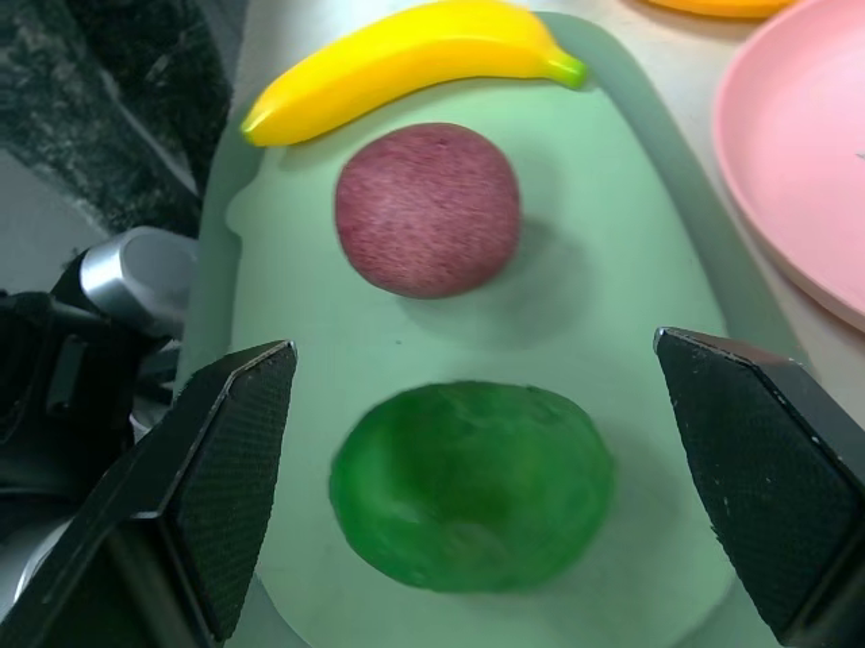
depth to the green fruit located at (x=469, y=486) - 11.7 cm
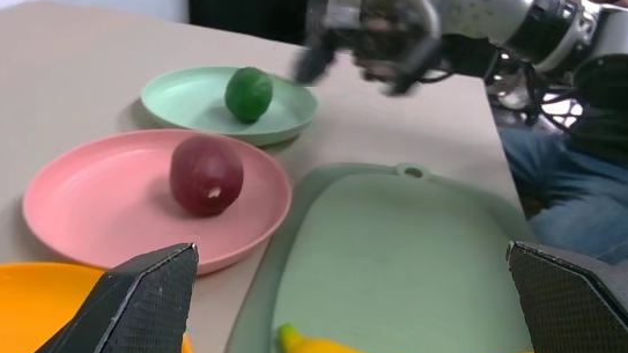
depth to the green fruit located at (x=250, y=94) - 49.0 cm
